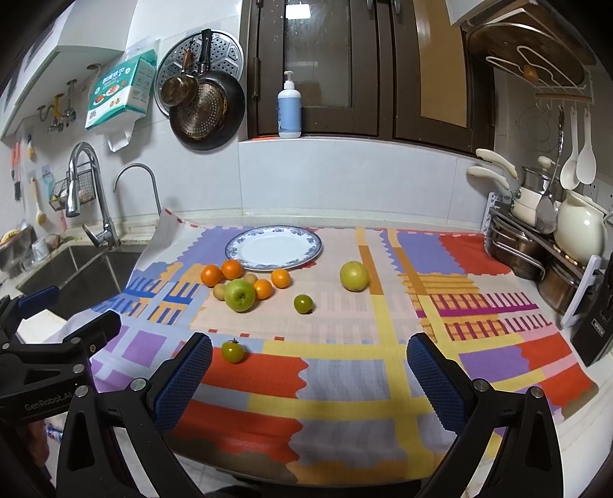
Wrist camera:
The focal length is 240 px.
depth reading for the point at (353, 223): 61.0 cm
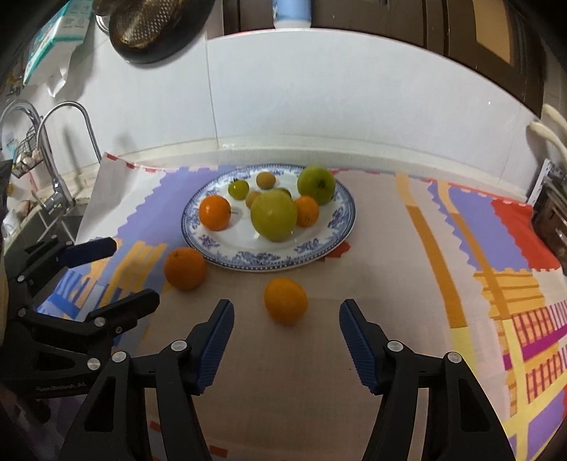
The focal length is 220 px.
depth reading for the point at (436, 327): 15.4 cm
